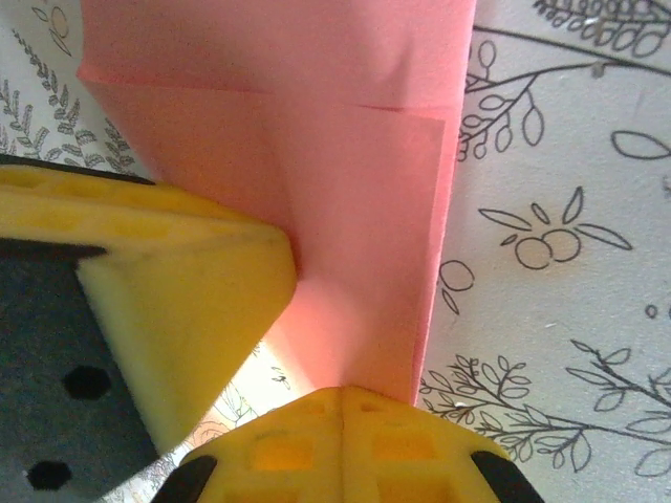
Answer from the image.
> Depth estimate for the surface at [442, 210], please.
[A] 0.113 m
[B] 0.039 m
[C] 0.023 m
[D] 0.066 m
[D]
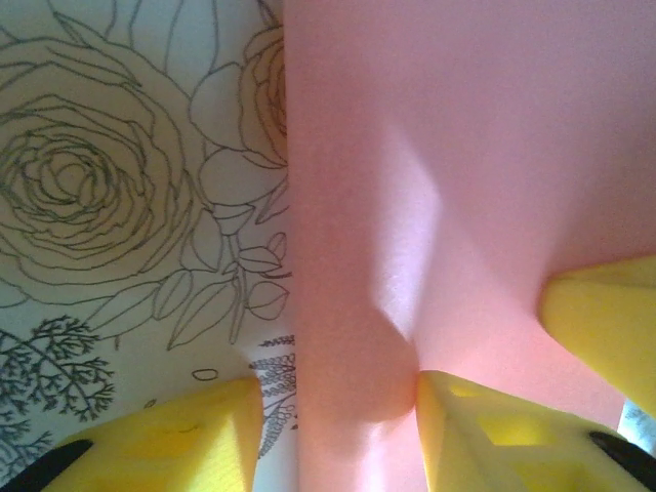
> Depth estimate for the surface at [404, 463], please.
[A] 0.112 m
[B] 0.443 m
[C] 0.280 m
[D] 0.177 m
[A]
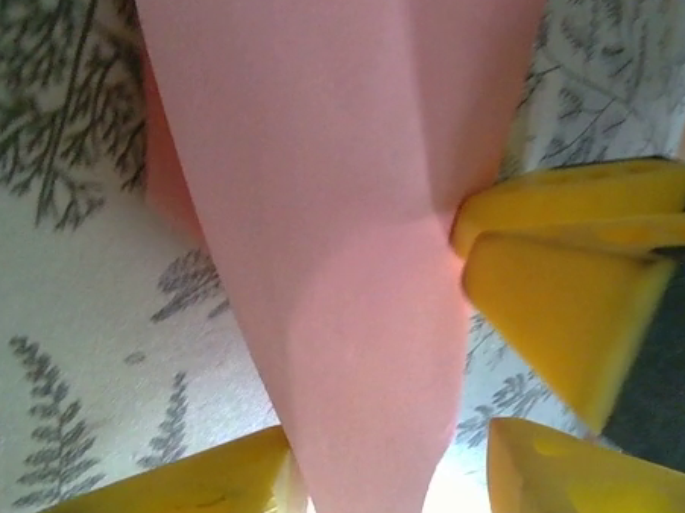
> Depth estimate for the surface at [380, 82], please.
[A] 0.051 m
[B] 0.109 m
[B]
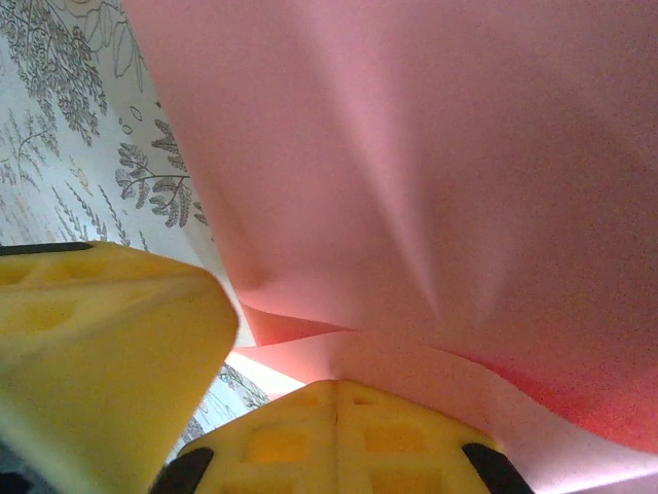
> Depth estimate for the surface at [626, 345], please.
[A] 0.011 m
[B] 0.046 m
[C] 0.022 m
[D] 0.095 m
[B]
